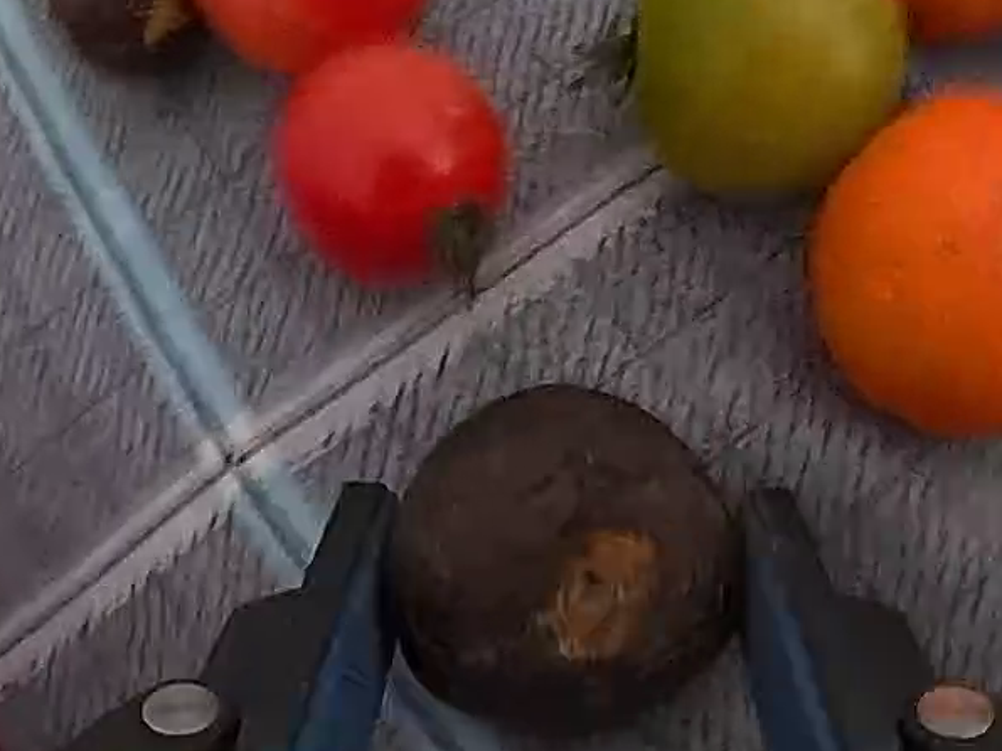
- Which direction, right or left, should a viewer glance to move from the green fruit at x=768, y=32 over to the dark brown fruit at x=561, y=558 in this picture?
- Left
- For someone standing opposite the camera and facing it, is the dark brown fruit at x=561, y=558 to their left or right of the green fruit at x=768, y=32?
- Right
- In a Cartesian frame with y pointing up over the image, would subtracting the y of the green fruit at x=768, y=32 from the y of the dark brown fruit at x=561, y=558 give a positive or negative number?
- Negative
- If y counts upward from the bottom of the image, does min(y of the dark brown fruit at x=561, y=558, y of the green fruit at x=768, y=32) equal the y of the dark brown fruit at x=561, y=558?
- Yes
